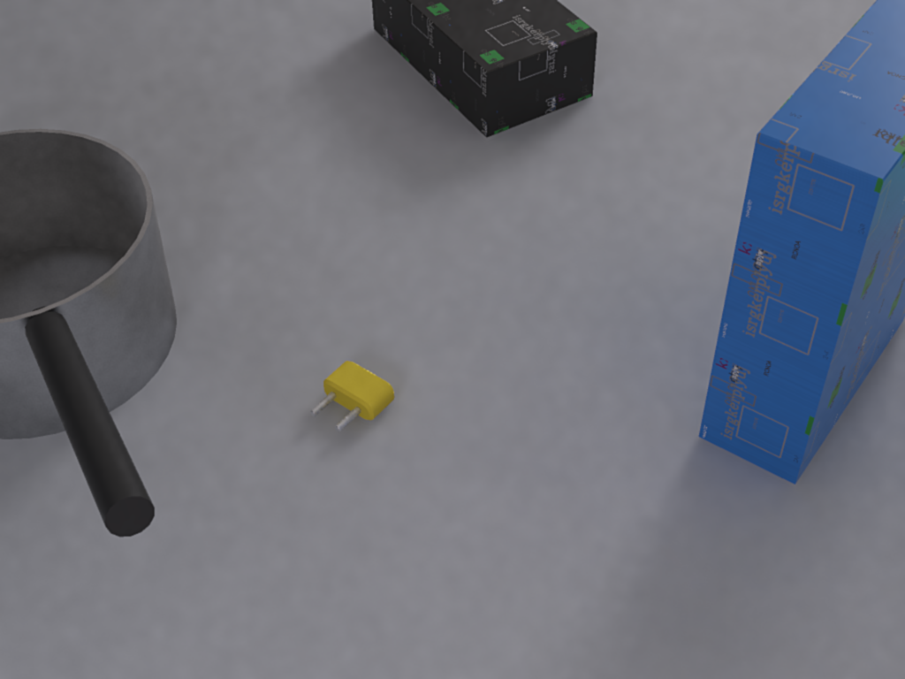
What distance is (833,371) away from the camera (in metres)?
0.65

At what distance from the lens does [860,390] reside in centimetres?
74.6

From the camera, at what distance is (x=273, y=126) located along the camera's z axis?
3.061 feet

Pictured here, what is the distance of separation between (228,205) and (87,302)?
8.16 inches

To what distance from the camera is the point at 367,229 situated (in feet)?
2.80

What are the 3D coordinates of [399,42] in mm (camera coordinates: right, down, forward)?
(-41, -230, 985)

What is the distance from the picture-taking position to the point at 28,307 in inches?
31.51

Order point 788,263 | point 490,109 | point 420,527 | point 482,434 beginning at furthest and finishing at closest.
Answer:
point 490,109 → point 482,434 → point 420,527 → point 788,263

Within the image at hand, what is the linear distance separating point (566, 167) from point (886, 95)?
33.1cm

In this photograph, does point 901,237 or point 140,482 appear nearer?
point 140,482

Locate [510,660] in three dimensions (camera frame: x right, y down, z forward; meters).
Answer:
(0.029, 0.159, 0.627)

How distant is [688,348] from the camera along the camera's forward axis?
0.77 m

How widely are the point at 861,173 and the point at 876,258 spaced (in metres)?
0.07

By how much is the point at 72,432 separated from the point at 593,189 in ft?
1.39

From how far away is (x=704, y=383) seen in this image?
752 millimetres

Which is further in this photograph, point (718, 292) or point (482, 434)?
point (718, 292)

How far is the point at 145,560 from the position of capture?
2.205 feet
